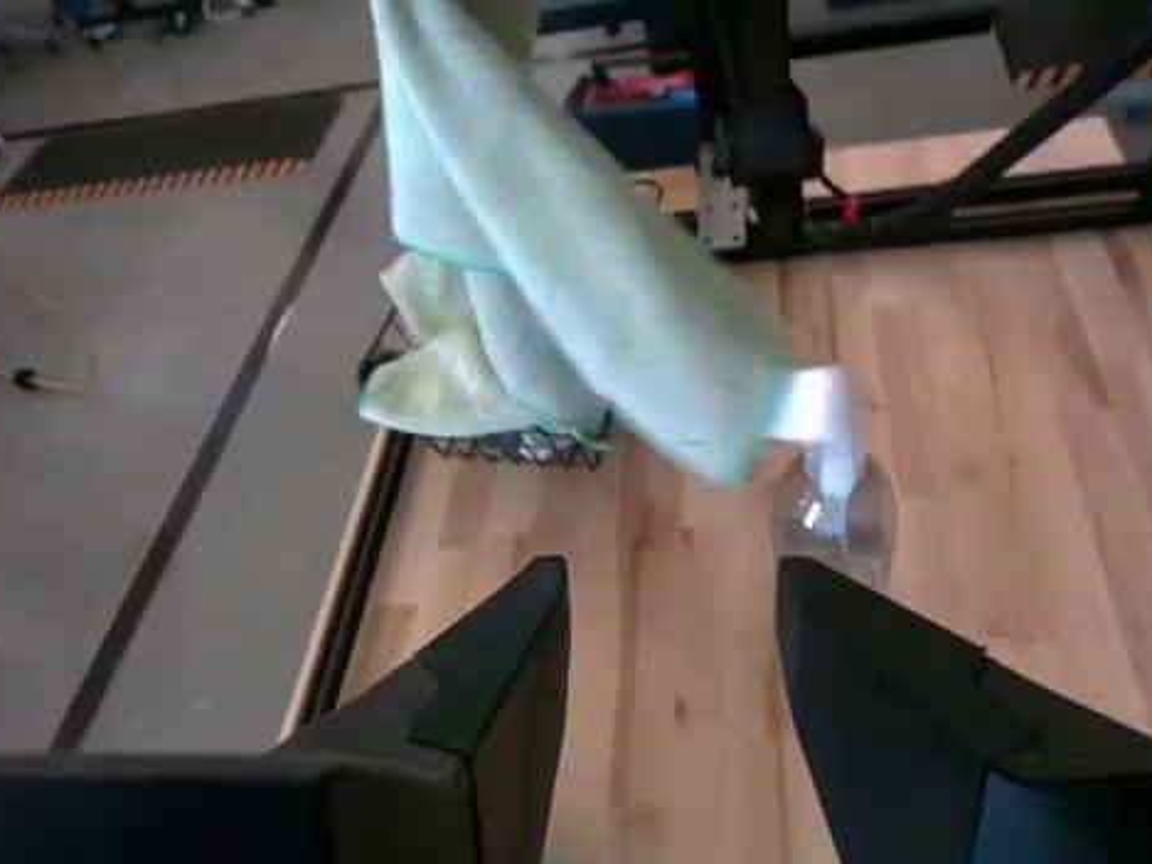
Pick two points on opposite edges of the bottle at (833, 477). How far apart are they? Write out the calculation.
Actual span ≈ 5.9 cm
Edge pixels: (785, 476), (888, 479)
Apparent span = √((888 - 785)² + (479 - 476)²) = 103 px
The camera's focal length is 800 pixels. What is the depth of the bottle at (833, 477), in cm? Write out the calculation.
Depth = focal length × actual span / apparent span = 800 × 5.9 / 103 = 45.8 cm
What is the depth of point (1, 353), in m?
2.534
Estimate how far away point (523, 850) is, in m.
0.078
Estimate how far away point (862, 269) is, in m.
0.816
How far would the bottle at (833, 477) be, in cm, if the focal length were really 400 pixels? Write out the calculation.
Depth = focal length × actual span / apparent span = 400 × 5.9 / 103 = 22.9 cm
